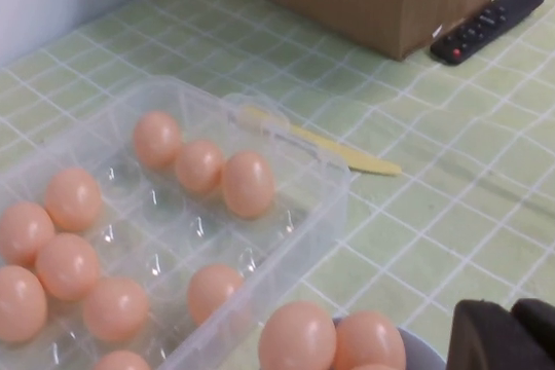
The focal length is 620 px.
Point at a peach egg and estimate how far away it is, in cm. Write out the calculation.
Pixel: (25, 227)
Edge pixels: (3, 256), (41, 207)
Span in the image = sqrt((41 - 3)**2 + (256 - 207)**2) = 62 px
True span ~ 4.5 cm
Depth = focal length * true span / span in the image = 620 * 4.5 / 62 = 45.0 cm
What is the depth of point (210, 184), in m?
0.517
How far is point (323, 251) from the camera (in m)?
0.463
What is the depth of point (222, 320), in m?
0.371
